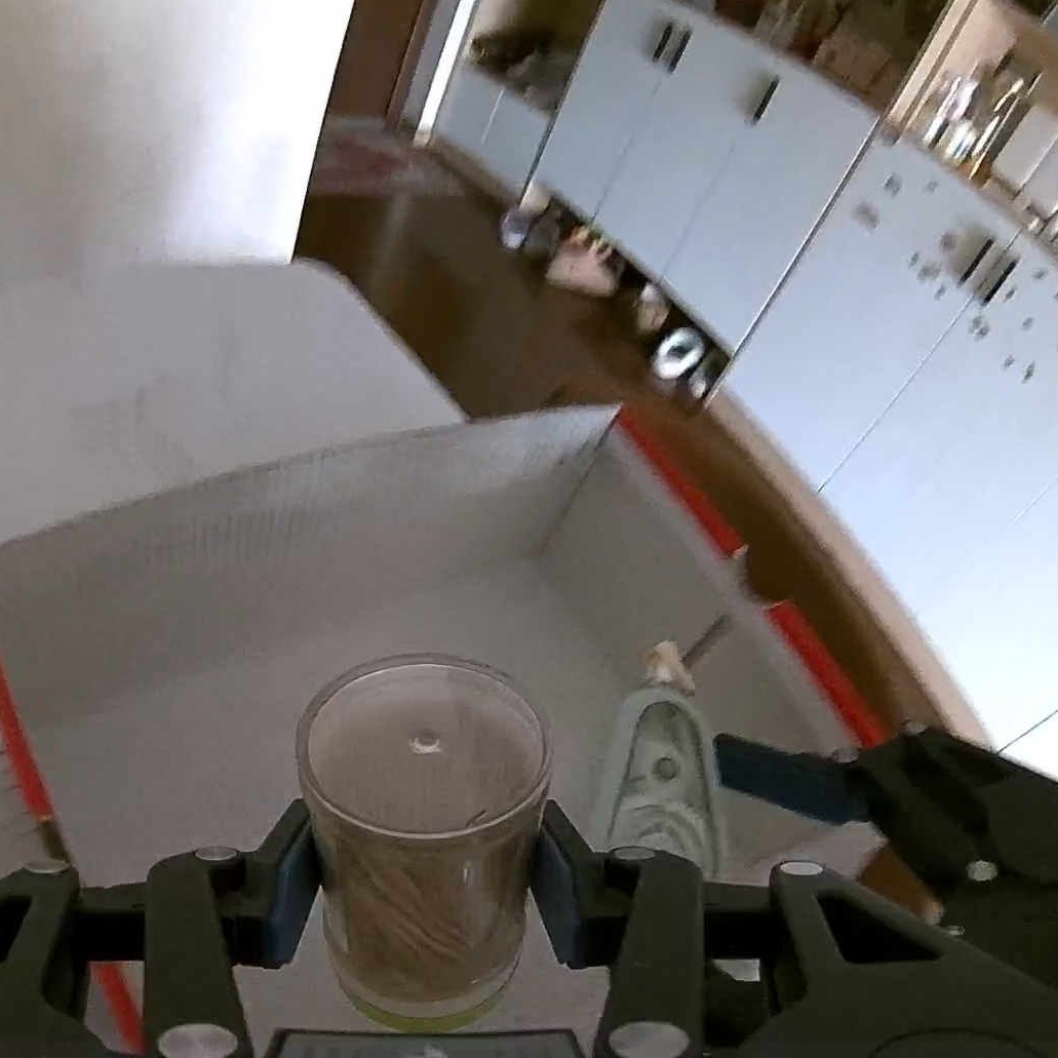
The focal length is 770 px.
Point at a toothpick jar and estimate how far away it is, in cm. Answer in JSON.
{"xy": [425, 833], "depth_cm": 11.2}
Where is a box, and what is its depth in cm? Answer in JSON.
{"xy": [269, 525], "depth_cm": 26.4}
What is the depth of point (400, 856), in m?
0.113
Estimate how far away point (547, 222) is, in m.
2.166
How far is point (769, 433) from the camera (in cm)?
178.5
